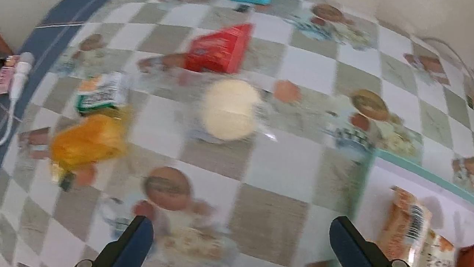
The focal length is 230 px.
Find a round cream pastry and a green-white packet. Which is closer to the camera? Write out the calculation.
Round cream pastry: at (229, 113), depth ≈ 19.2 cm
Green-white packet: at (99, 94), depth ≈ 21.9 cm
Comparison: 19.2 < 21.9
Answer: round cream pastry
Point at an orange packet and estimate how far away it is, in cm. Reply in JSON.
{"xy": [88, 142], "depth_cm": 18.3}
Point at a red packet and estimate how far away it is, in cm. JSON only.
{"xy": [220, 49], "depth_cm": 20.3}
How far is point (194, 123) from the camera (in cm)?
23.1
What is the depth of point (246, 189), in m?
0.21
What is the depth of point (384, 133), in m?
0.22
